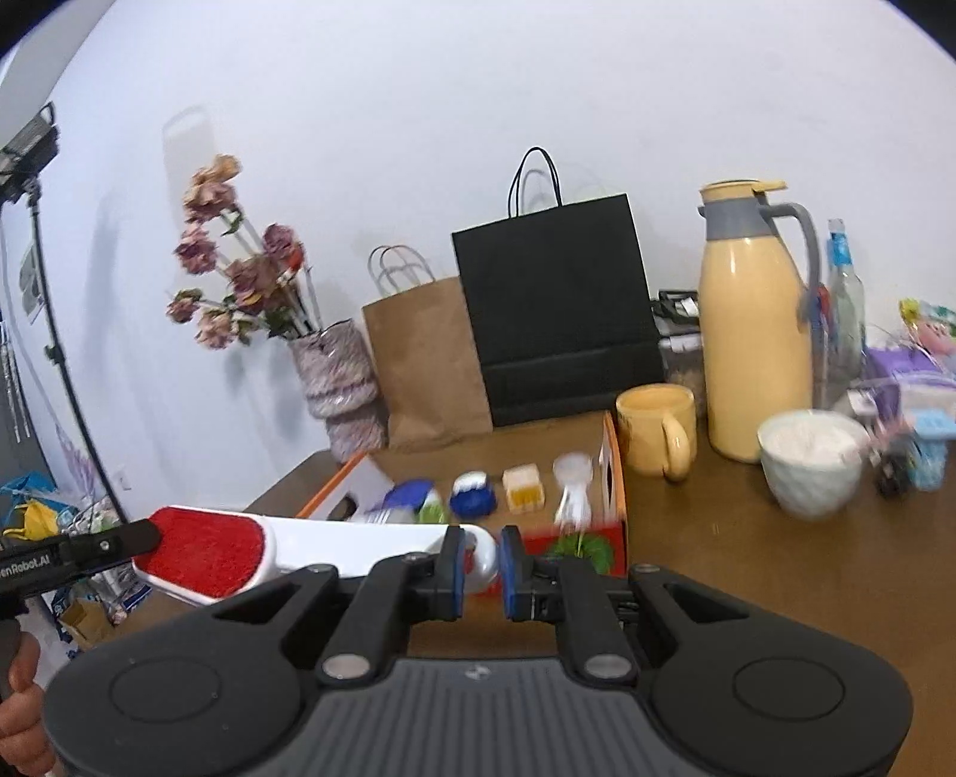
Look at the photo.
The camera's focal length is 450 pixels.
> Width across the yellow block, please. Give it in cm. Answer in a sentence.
The span of the yellow block from edge to edge is 4.2 cm.
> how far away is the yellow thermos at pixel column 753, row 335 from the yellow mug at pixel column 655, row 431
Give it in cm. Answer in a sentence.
The distance of the yellow mug from the yellow thermos is about 15.2 cm.
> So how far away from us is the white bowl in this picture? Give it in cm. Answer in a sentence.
Seen from the camera, the white bowl lies at a depth of 30.5 cm.
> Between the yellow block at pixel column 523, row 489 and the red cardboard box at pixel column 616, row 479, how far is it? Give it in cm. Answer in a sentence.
The red cardboard box and the yellow block are 13.4 cm apart.
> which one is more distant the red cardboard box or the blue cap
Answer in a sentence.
Out of the red cardboard box and the blue cap, the one further from the camera is the blue cap.
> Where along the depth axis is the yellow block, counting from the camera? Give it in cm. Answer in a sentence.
The range from the camera to the yellow block is 47.4 cm.
